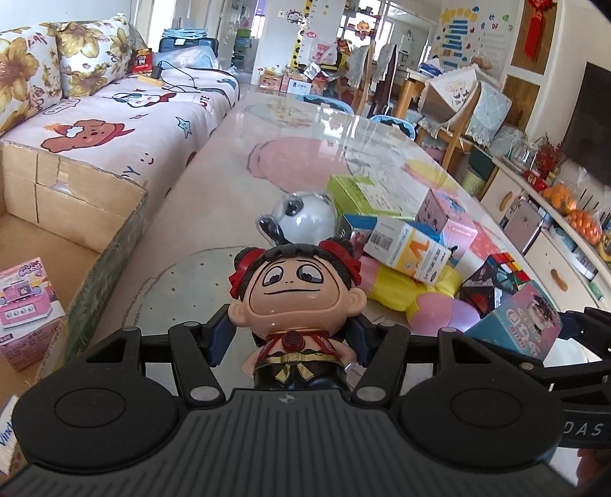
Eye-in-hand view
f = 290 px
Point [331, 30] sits 9.8 feet from the camera.
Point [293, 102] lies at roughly 2.6 feet from the camera.
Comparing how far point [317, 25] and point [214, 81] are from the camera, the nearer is point [214, 81].
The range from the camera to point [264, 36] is 10.0 feet.
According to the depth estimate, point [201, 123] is 2.8 feet from the camera.
